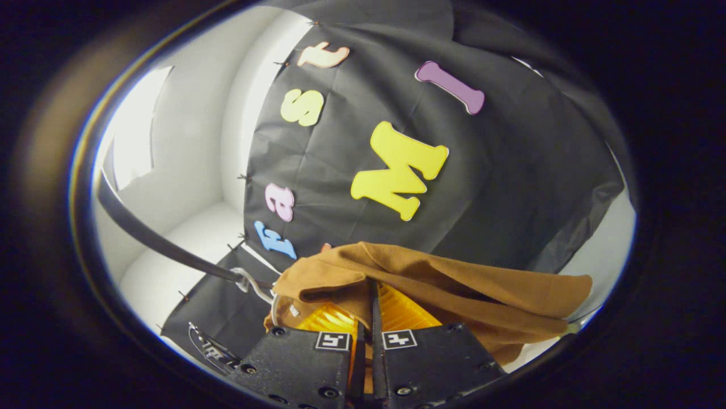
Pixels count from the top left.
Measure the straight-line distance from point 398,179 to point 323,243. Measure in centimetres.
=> 49.9 centimetres
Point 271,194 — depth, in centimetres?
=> 88.5 centimetres
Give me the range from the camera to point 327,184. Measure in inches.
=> 29.6 inches
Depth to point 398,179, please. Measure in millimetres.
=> 642 millimetres
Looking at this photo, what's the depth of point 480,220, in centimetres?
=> 59.7 centimetres
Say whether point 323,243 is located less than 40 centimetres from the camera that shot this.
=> No
